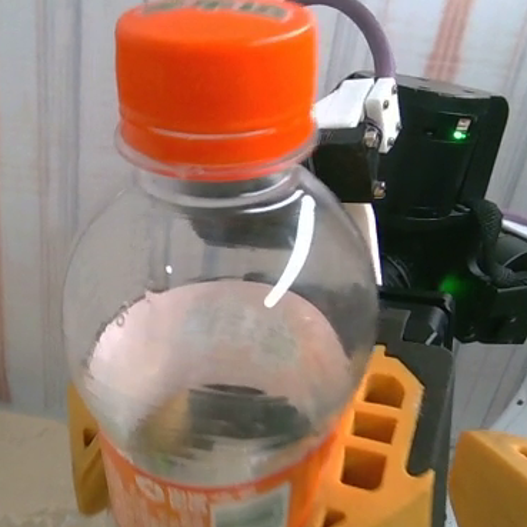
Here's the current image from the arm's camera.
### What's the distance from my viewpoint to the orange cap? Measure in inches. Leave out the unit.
3

